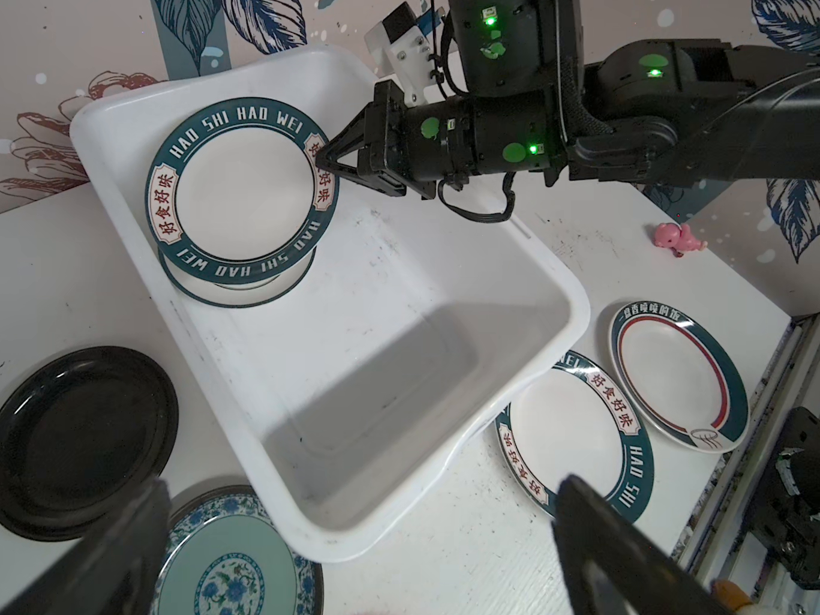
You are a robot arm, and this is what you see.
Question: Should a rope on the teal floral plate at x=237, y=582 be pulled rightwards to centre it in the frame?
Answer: yes

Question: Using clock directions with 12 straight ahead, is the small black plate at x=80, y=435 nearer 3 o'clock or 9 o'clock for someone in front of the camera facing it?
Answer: 3 o'clock

